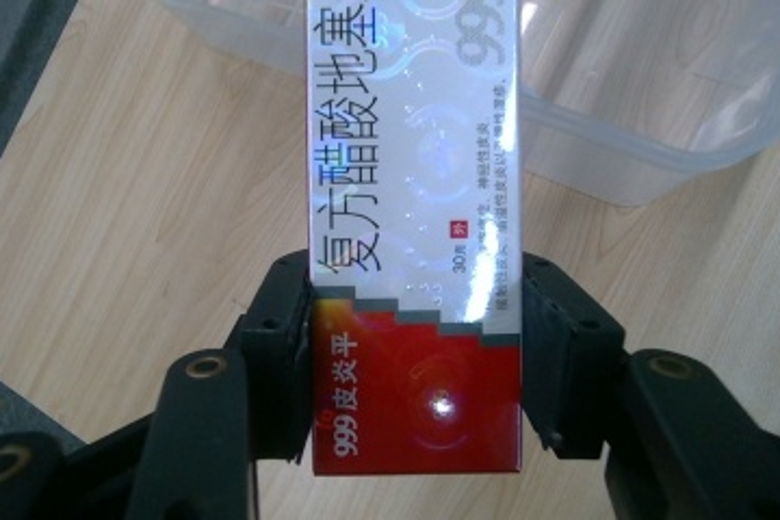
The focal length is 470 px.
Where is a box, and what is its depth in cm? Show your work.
Position in the image: (414, 178)
Endpoints: (311, 238), (519, 234)
Size in pixels = √((519 - 311)² + (238 - 234)²) = 208 px
Actual size ≈ 4.0 cm
Distance from the camera = focal length · actual size / size in pixels = 470 · 4.0 / 208 = 9.0 cm
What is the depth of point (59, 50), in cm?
40.4
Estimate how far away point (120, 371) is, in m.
0.349
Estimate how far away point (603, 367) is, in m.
0.072
